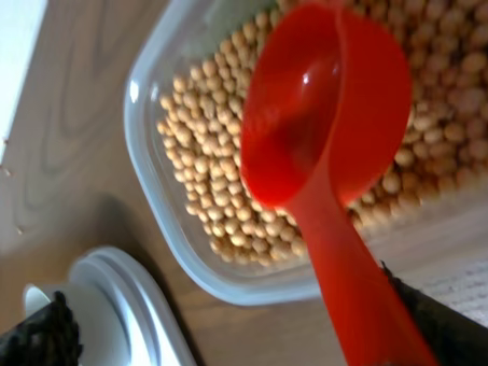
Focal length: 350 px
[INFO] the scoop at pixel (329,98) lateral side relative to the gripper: right
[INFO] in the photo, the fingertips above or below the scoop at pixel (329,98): below
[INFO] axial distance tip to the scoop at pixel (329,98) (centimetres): 4.3
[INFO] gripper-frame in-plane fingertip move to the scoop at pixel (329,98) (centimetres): 3.7 to the right, 5.2 up
